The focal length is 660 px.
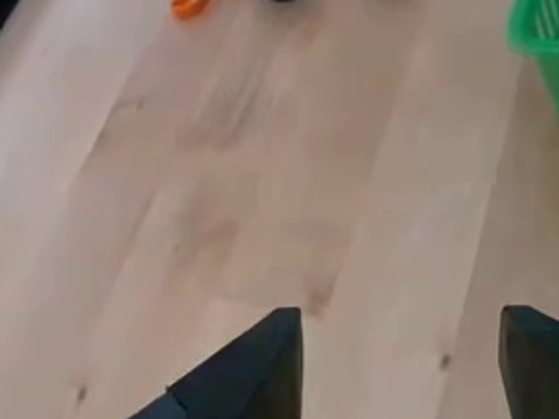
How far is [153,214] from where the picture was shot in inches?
11.21

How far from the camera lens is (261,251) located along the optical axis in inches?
10.01

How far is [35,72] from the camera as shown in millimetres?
367

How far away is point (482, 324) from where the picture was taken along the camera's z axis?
0.21 meters

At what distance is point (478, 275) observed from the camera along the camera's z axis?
0.21m

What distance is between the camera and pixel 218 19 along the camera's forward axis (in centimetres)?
33.0

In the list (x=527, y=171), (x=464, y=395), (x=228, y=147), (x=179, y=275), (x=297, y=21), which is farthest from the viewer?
(x=297, y=21)

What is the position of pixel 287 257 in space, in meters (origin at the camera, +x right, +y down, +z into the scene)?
(0.004, 0.018, 0.248)

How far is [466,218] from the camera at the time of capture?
0.23 m

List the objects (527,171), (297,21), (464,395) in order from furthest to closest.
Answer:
(297,21) > (527,171) > (464,395)

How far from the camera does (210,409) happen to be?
7.0cm

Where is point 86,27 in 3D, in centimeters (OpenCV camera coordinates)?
(-10.3, -9.8, 37.0)

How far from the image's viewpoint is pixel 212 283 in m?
0.26

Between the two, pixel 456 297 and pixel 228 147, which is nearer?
pixel 456 297

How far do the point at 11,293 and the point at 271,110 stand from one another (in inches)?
5.42

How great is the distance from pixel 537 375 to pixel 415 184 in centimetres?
15.9

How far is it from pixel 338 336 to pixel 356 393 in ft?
0.07

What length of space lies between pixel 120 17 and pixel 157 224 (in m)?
0.14

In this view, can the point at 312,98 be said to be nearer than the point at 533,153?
No

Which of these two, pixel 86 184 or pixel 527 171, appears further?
pixel 86 184

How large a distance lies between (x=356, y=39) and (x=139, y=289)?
5.52 inches

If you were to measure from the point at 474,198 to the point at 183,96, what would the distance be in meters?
0.15

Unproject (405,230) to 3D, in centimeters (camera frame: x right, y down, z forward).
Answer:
(4.5, 0.8, 23.3)
